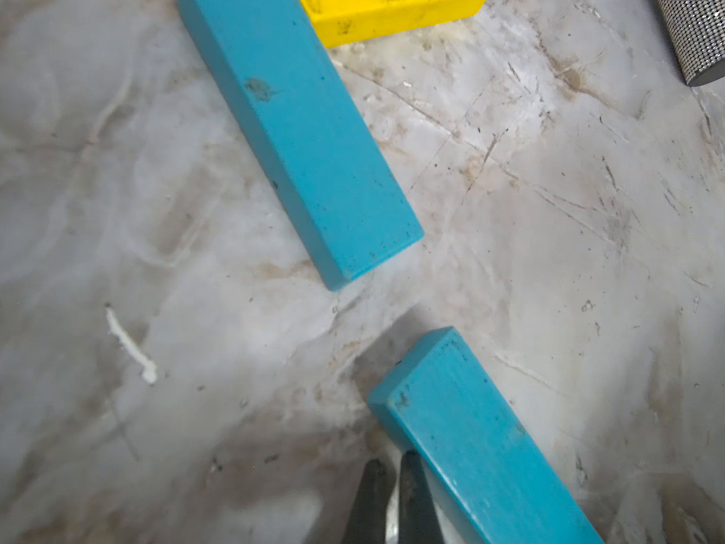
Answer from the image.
What's the distance to point x=18, y=180 from the camera position?
(1) 8.3 centimetres
(2) 14.7 centimetres
(1) 8.3 centimetres

Which is closer: point x=614, y=92, point x=276, y=354?
(1) point x=614, y=92
(2) point x=276, y=354
(2) point x=276, y=354

Next, the distance between point x=353, y=306 and point x=419, y=383.
(1) 5.5 centimetres
(2) 1.4 centimetres
(3) 10.9 centimetres
(4) 2.8 centimetres
(4) 2.8 centimetres

Quick one: depth of point x=353, y=306?
(1) 5.4 centimetres
(2) 10.6 centimetres
(2) 10.6 centimetres

